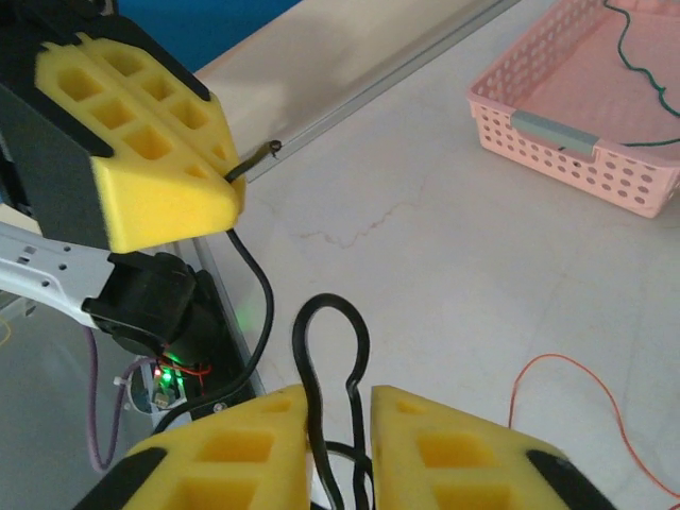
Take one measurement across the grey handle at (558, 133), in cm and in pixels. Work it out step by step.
True size ≈ 7.7 cm
Edges: (511, 116), (593, 146)
Apparent size = √((593 − 511)² + (146 − 116)²) = 87 px
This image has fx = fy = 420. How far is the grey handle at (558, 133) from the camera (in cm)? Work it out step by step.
Distance from the camera = focal length × true size ÷ apparent size = 420 × 7.7 ÷ 87 = 37.2 cm
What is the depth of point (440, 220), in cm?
45.8
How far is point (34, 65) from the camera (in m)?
0.11
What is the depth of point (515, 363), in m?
0.35
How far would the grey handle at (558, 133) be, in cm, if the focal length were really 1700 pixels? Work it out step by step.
Distance from the camera = focal length × true size ÷ apparent size = 1700 × 7.7 ÷ 87 = 150.5 cm
